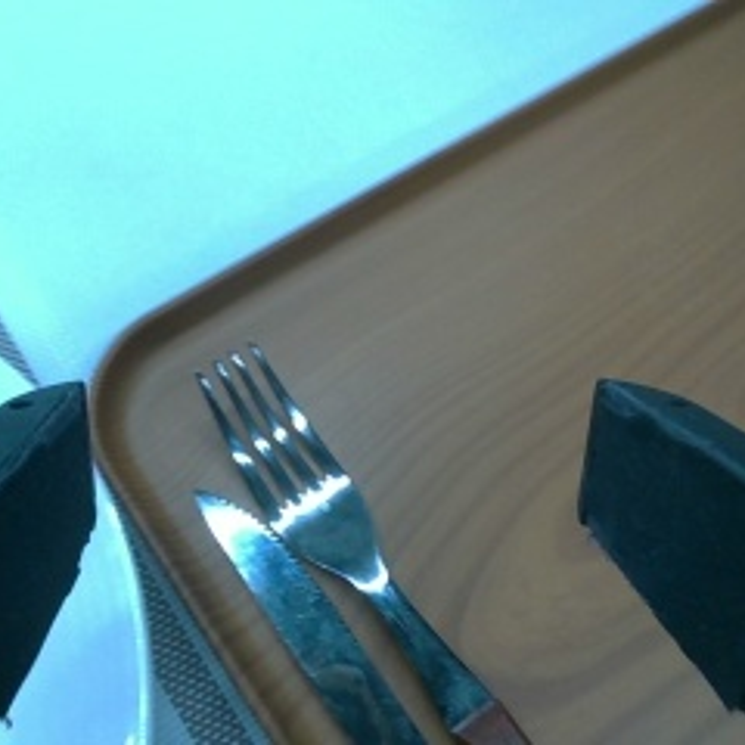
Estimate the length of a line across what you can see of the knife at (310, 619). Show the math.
True size ≈ 1.4 cm
Edge pixels: (283, 638), (332, 605)
Size in pixels = √((332 − 283)² + (638 − 605)²) = 59 px
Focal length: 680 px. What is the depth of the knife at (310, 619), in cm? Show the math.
Depth = focal length × true size / size in pixels = 680 × 1.4 / 59 = 16.1 cm
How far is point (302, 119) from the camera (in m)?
0.251
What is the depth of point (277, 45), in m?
0.269
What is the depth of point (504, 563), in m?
0.177
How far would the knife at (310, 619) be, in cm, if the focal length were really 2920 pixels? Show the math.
Depth = focal length × true size / size in pixels = 2920 × 1.4 / 59 = 69.3 cm
